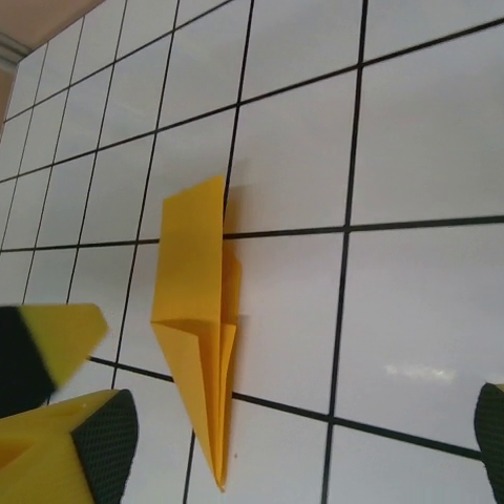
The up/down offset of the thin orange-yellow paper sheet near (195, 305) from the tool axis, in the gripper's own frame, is 8.0 cm down.
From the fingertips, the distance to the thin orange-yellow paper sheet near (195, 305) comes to 19.7 cm.
